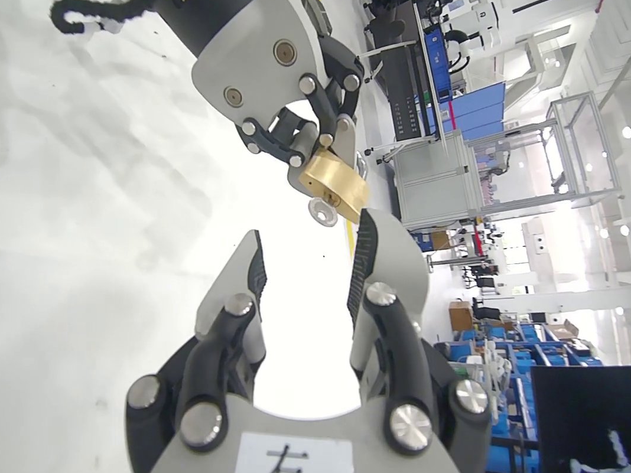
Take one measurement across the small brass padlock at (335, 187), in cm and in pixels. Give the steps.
Actual span ≈ 2.8 cm
Edge pixels: (326, 201), (350, 166)
Span in pixels = √((350 - 326)² + (201 - 166)²) = 42 px
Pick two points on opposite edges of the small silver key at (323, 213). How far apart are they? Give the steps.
Actual span ≈ 2.4 cm
Edge pixels: (308, 202), (335, 222)
Span in pixels = √((335 - 308)² + (222 - 202)²) = 34 px
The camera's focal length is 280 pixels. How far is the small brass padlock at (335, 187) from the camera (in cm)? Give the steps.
Depth = focal length × actual span / span in pixels = 280 × 2.8 / 42 = 18.7 cm
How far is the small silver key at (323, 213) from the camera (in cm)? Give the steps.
Depth = focal length × actual span / span in pixels = 280 × 2.4 / 34 = 19.8 cm
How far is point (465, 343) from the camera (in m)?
3.73
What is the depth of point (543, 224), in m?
4.89
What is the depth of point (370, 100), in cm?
300.7
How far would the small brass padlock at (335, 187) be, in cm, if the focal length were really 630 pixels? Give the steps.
Depth = focal length × actual span / span in pixels = 630 × 2.8 / 42 = 42.0 cm
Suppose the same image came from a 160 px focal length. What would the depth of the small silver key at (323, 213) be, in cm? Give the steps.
Depth = focal length × actual span / span in pixels = 160 × 2.4 / 34 = 11.3 cm
